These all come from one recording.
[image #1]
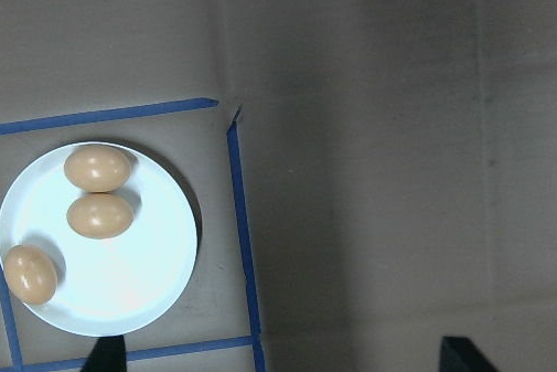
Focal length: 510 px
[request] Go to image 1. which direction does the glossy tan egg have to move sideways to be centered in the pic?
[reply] Right.
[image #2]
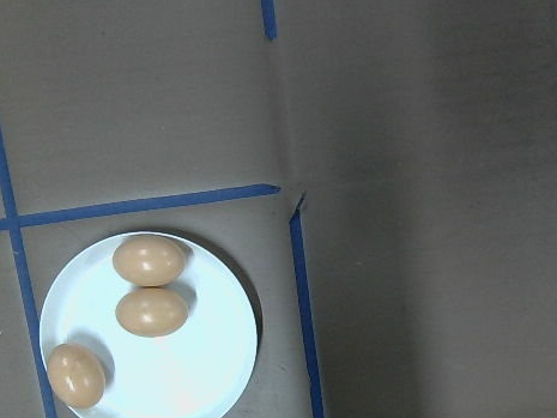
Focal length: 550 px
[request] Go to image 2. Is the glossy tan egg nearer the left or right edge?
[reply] Left.
